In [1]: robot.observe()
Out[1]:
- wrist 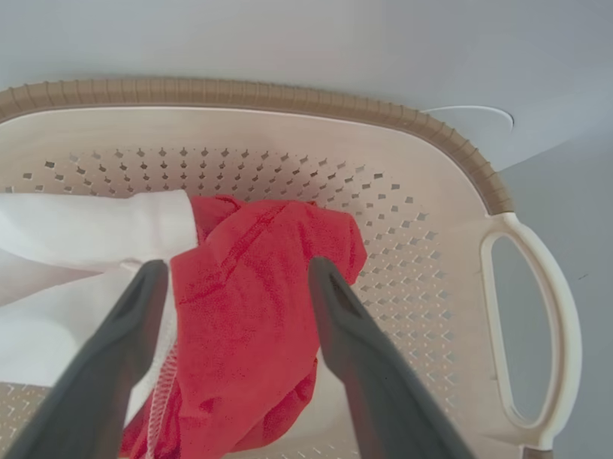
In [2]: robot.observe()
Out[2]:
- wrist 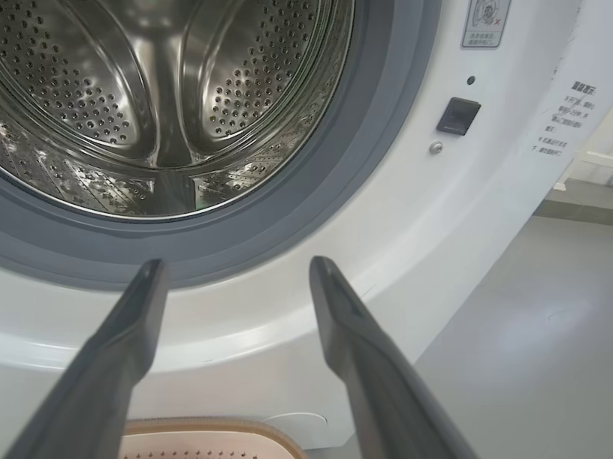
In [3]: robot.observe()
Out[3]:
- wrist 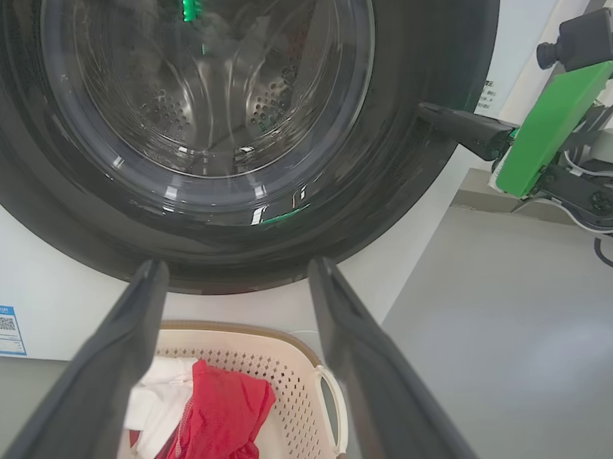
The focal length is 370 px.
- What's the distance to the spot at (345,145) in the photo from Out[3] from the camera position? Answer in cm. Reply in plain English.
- 40.8 centimetres, roughly.
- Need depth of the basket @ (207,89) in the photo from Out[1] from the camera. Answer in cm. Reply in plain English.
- That's 17.1 centimetres.
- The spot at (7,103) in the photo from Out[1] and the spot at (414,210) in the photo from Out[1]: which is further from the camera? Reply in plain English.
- The spot at (414,210) in the photo from Out[1] is deeper.
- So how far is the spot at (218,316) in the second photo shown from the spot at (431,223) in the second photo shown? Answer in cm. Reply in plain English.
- Around 18.1 centimetres.
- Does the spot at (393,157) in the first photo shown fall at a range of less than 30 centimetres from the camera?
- Yes.
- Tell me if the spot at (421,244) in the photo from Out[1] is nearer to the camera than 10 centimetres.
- No.
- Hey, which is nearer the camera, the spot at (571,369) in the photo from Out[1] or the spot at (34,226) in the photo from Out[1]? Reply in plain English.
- The spot at (34,226) in the photo from Out[1] is the nearer one.
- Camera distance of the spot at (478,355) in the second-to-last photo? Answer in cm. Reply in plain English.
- Around 87.2 centimetres.
